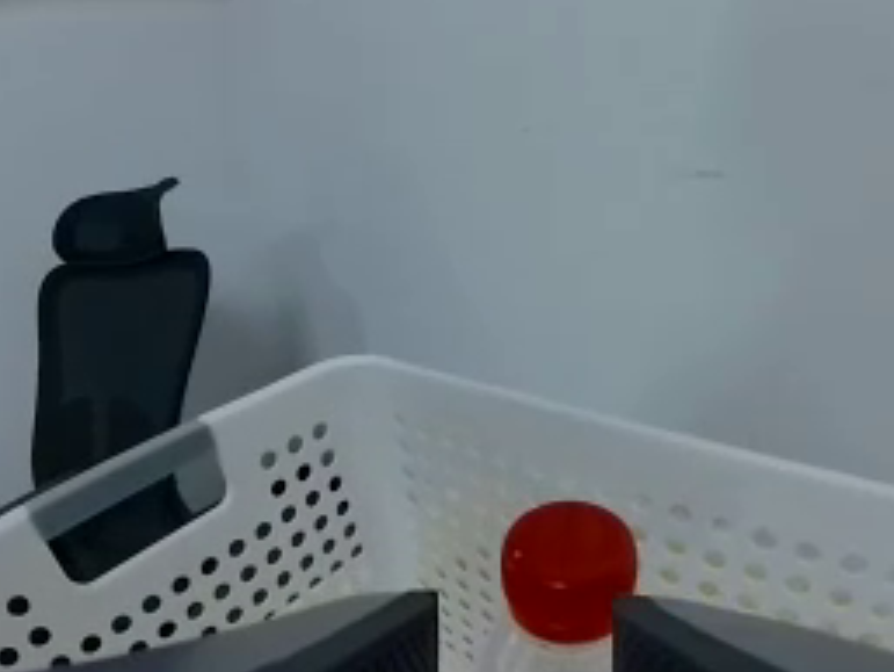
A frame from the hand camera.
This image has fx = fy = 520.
[request] distance from camera to the red cap?
[reply] about 4.6 inches
[request] distance from camera to the basket at (363, 471)?
[reply] about 10.8 inches
[request] Exceeds 0.6 inches in width: the red cap?
[reply] yes
[request] What distance is there between the red cap at (572, 558) and the basket at (363, 471)?
[reply] about 7.4 inches
